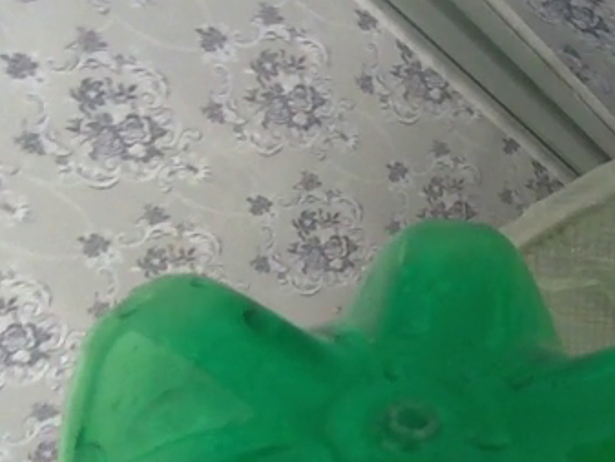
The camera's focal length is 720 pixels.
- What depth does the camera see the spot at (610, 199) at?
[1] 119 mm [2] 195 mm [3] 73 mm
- [2]
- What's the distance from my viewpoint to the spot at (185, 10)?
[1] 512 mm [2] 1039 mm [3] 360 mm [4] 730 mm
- [3]
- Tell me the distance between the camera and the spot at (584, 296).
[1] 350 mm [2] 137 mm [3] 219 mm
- [3]
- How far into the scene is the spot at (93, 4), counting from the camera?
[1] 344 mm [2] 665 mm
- [1]
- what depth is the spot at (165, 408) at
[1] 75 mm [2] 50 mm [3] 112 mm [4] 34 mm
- [1]
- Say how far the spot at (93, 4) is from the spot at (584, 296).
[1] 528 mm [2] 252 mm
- [2]
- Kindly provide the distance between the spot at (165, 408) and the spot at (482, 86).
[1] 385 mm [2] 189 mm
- [1]
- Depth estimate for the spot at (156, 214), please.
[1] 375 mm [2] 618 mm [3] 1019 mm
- [1]
